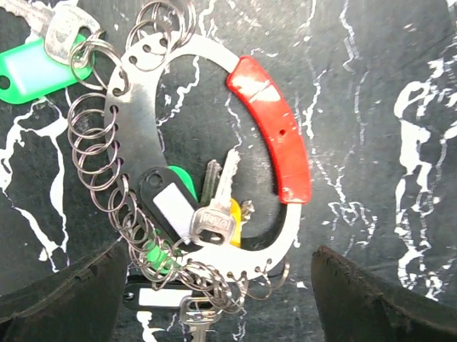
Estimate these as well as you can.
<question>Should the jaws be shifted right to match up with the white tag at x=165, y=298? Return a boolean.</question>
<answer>False</answer>
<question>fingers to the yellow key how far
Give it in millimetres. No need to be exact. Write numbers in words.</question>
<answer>Fifty-four millimetres</answer>
